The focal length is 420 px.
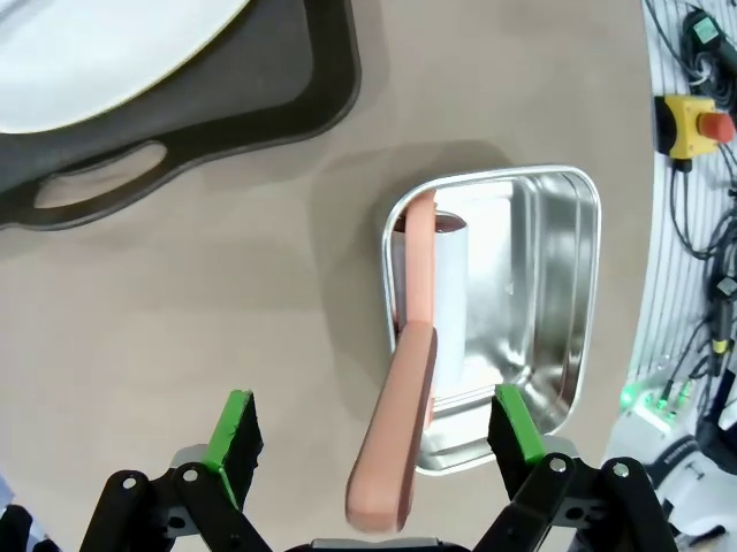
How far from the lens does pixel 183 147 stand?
0.19m

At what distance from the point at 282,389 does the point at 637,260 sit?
0.30 meters

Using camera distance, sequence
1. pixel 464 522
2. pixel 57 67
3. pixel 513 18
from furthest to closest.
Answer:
pixel 464 522
pixel 513 18
pixel 57 67

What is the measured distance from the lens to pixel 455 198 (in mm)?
242

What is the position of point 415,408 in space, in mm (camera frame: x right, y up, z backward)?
(18, -47, -151)

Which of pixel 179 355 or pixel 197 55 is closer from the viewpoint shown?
pixel 197 55

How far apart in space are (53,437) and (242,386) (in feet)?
0.54

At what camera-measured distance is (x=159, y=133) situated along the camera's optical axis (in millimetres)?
194

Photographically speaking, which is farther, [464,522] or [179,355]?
[464,522]

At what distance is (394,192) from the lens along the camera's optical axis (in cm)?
23.5

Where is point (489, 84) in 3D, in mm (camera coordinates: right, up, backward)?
(73, 119, -225)

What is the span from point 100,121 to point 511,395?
23.4cm

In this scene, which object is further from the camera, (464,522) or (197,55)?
(464,522)

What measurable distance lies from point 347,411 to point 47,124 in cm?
25.7

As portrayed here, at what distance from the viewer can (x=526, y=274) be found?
27.1cm

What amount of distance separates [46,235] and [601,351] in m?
0.42

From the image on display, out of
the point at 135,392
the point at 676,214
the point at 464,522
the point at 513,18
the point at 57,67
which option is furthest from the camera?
the point at 676,214

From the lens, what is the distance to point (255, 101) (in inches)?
7.89

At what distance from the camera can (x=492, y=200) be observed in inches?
9.78

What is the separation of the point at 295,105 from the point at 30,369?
0.806ft

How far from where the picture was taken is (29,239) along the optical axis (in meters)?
0.19

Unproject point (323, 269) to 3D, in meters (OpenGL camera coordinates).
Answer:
(-0.026, 0.007, -0.242)

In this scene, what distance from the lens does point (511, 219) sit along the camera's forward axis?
256 millimetres
